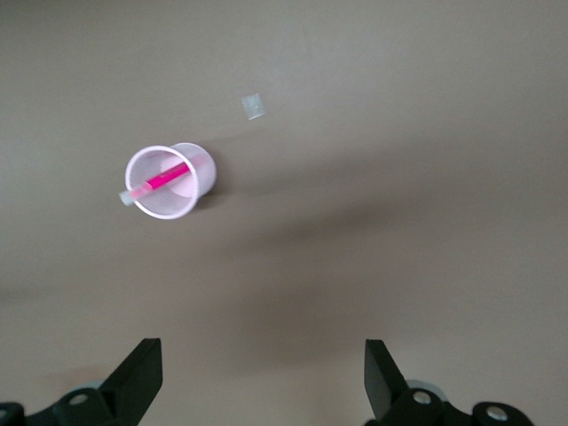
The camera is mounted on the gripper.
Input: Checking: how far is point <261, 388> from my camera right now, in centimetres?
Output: About 61.6 centimetres from the camera.
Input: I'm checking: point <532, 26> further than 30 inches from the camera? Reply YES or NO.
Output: NO.
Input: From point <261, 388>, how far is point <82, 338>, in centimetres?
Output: About 33.1 centimetres apart.
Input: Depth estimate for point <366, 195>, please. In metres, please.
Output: 0.500 metres, roughly.
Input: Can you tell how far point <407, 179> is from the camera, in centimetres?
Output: About 48.9 centimetres.
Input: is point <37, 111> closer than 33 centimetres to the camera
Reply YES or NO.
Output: NO.
